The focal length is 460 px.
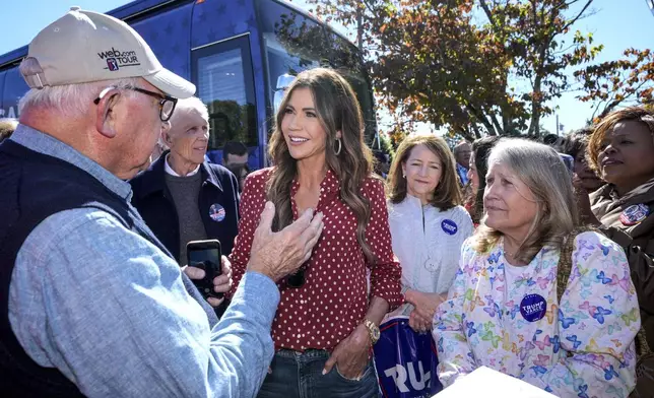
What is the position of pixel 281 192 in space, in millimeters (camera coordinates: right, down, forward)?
(-229, -33, 2326)

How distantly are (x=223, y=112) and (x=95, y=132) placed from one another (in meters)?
5.44

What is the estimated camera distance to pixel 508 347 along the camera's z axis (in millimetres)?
2012

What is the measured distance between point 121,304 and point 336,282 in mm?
1289

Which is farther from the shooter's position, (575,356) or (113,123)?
(575,356)

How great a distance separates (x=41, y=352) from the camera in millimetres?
976

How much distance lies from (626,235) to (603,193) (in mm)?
1017

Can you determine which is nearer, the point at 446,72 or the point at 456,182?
the point at 456,182

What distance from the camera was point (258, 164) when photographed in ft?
20.1

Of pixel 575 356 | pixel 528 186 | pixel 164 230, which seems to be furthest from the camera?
pixel 164 230

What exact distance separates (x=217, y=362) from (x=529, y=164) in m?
1.79

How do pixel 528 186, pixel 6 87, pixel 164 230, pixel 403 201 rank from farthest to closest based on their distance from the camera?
pixel 6 87 → pixel 403 201 → pixel 164 230 → pixel 528 186

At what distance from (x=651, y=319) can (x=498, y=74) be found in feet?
29.2

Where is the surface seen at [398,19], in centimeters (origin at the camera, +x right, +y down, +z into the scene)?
(159, -399, 1023)

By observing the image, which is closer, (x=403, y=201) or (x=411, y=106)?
(x=403, y=201)

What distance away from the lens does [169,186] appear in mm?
3025

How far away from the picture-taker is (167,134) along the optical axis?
10.5ft

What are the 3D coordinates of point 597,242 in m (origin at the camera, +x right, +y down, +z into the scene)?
(1.16, 0.19, 1.97)

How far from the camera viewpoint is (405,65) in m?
9.76

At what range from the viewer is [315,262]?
2.12 metres

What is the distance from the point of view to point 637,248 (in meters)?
2.37

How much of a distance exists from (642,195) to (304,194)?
6.33 ft

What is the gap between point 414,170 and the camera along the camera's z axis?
3482 millimetres
